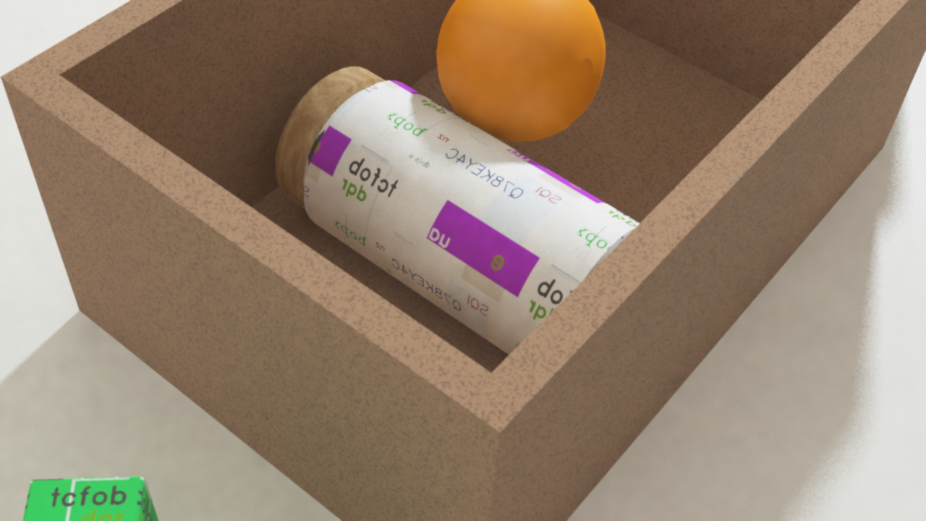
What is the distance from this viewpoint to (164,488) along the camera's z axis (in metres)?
0.413

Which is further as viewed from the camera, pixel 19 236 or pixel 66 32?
pixel 66 32

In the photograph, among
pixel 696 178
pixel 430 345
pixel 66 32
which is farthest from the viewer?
pixel 66 32

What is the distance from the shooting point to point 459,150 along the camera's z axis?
0.430m

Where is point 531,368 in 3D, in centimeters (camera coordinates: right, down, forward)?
(1.8, 2.8, 30.6)

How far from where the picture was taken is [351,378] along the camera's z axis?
0.332 m

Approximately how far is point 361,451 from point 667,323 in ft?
0.347

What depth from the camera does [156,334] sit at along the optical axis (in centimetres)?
41.8

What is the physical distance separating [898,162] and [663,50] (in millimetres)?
123

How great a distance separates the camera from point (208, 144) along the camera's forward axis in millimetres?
451

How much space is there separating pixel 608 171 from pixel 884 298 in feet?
0.418

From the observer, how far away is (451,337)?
457mm

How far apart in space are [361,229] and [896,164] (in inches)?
10.05

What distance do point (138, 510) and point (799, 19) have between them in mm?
354

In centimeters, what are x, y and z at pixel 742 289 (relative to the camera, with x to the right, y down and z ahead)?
(10.7, 1.1, 44.9)

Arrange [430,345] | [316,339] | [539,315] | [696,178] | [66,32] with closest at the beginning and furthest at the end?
[430,345] → [316,339] → [696,178] → [539,315] → [66,32]

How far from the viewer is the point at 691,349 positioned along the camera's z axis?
429mm

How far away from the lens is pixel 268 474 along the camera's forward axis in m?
0.418

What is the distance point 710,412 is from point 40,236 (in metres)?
0.280

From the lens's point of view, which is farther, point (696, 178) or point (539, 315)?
point (539, 315)

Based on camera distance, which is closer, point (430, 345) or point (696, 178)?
point (430, 345)

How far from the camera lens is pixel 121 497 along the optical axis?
311 mm

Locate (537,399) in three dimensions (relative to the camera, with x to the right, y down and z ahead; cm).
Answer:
(1.9, 3.6, 30.5)
